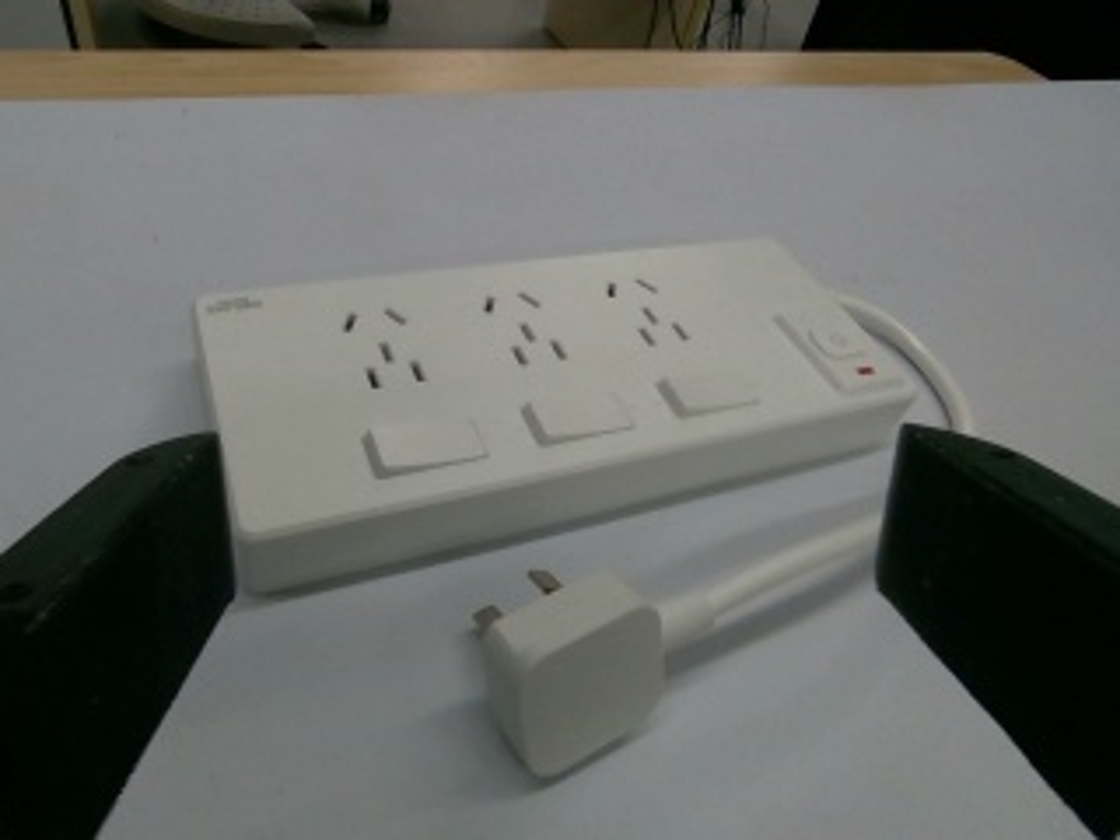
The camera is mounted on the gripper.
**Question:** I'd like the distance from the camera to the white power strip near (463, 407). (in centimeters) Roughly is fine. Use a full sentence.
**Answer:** Along the camera's viewing axis, the white power strip near (463, 407) is 20 cm out.

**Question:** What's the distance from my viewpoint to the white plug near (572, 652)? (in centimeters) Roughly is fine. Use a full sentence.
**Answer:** The camera sees the white plug near (572, 652) at a depth of 15 cm.

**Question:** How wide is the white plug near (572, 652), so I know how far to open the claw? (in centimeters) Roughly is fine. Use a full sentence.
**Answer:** The span of the white plug near (572, 652) from edge to edge is 4 cm.

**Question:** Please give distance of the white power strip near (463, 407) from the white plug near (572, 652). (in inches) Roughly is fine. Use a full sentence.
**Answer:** A string stretched from the white power strip near (463, 407) to the white plug near (572, 652) would measure 3 in.

